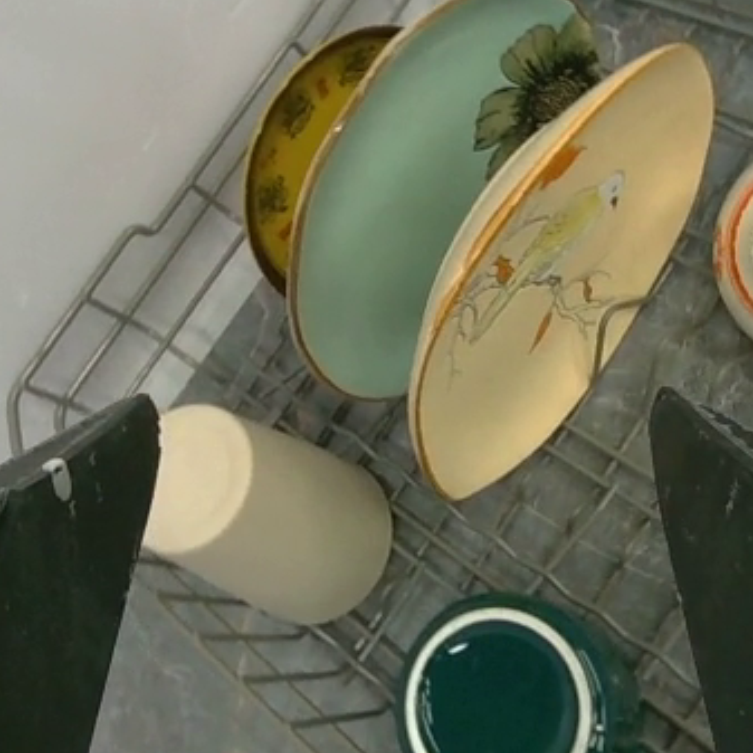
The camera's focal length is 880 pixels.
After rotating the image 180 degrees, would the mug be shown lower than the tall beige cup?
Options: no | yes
no
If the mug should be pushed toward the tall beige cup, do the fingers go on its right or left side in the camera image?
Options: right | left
right
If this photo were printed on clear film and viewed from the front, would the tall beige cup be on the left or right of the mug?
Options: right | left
left
